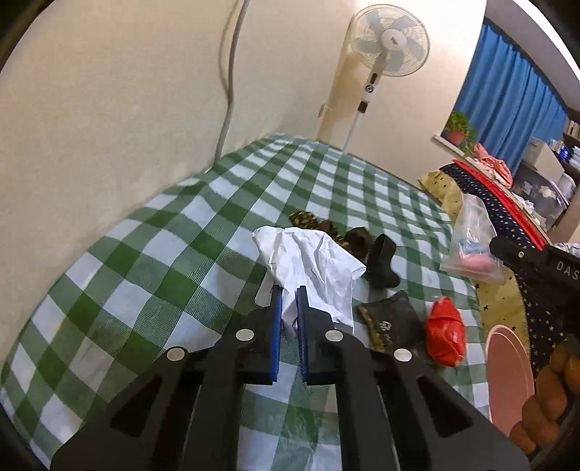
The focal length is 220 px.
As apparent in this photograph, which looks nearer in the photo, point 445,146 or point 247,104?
point 247,104

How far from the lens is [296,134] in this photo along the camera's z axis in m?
0.811

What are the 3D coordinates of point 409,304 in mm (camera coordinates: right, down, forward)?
(137, 78, 222)

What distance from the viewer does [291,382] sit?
135mm

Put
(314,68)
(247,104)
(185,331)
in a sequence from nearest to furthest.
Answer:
1. (185,331)
2. (247,104)
3. (314,68)

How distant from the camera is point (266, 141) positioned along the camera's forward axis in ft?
1.498

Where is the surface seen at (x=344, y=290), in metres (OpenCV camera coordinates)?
(0.037, 0.036, 0.146)

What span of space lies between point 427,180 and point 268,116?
3.151 feet

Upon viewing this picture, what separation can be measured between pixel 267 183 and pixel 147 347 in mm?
253

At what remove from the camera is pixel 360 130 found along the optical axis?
1.330 meters

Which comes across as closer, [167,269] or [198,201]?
[167,269]

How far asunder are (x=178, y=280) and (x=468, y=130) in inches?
80.40

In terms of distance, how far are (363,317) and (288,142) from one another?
16.21 inches

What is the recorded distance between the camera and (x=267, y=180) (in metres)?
0.315

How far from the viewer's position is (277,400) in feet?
0.400

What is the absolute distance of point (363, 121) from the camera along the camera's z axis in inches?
50.60

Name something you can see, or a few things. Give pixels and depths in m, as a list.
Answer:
- crumpled white sheet [312,261]: 0.142 m
- green-checked tablecloth [152,268]: 0.148 m
- dark flat packet [392,322]: 0.195 m
- red plastic bag [444,332]: 0.167 m

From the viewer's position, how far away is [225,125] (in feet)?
1.013
